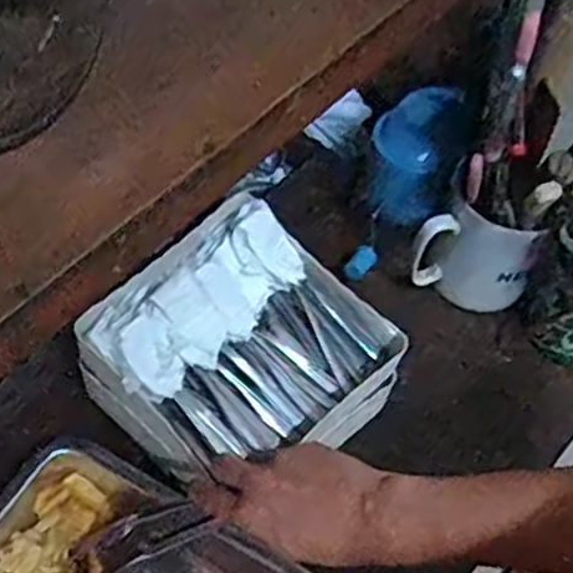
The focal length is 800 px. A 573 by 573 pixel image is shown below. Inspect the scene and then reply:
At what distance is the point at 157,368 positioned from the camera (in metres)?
0.659

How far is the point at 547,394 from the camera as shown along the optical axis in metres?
0.855

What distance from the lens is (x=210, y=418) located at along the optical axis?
68.4cm

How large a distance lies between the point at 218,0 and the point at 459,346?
434 millimetres

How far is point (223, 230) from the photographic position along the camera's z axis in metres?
0.740

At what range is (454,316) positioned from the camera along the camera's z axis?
874 millimetres

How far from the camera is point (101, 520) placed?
0.674 metres

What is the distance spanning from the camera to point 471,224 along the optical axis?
792 millimetres

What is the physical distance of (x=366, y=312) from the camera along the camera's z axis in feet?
2.400

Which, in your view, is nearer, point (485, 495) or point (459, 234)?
point (485, 495)

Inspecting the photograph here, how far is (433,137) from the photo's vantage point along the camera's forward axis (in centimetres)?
81.6

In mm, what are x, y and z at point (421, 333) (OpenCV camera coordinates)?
(147, 54, 897)

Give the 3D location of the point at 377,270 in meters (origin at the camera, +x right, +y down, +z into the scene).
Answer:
(0.097, -0.015, 0.891)

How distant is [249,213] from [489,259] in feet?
0.819

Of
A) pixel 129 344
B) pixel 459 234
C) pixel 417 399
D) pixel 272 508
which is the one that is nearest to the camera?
pixel 272 508

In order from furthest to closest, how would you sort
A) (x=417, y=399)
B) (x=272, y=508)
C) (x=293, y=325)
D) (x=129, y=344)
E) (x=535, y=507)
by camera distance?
(x=417, y=399) → (x=293, y=325) → (x=129, y=344) → (x=272, y=508) → (x=535, y=507)

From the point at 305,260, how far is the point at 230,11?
0.210 m

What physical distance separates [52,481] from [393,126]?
46.7cm

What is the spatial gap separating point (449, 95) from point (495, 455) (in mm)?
384

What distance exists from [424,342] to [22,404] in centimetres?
44.2

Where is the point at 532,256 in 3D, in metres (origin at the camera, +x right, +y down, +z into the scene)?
(0.229, -0.025, 0.790)

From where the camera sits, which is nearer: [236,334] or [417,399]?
[236,334]

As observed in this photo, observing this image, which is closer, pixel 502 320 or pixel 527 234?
pixel 527 234
